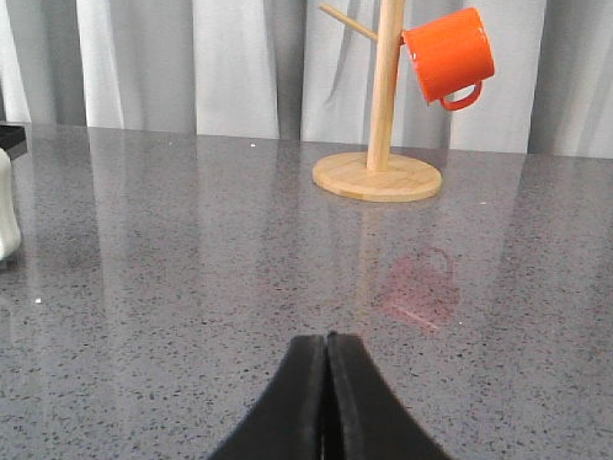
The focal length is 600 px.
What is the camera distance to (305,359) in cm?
10.0

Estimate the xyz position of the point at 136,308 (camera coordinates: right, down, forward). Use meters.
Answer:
(-0.103, 0.047, 0.372)

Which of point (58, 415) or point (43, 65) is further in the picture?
point (43, 65)

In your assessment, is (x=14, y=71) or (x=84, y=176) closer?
(x=84, y=176)

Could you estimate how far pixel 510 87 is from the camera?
0.705 m

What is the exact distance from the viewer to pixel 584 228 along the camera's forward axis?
0.524 metres

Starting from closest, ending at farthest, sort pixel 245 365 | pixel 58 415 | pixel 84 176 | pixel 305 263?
1. pixel 58 415
2. pixel 245 365
3. pixel 305 263
4. pixel 84 176

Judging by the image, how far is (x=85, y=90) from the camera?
76.1 centimetres

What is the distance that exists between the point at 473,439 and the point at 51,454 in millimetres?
183

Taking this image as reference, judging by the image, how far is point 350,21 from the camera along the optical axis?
570 mm

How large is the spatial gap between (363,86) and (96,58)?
0.321 meters

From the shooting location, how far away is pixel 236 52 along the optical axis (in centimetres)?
72.9

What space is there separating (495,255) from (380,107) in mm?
199

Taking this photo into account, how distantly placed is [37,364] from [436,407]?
0.667 ft

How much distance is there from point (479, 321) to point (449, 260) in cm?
8.7

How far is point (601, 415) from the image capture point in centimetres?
29.3

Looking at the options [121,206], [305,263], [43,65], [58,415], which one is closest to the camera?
[58,415]

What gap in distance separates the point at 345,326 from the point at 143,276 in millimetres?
144

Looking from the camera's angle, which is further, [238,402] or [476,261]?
[476,261]

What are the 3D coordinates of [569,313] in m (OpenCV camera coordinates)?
(0.168, 0.053, 0.385)

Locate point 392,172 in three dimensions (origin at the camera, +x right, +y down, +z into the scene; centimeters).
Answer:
(8.6, -5.8, 60.7)

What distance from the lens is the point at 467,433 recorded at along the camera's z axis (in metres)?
0.278

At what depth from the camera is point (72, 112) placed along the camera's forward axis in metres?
0.797
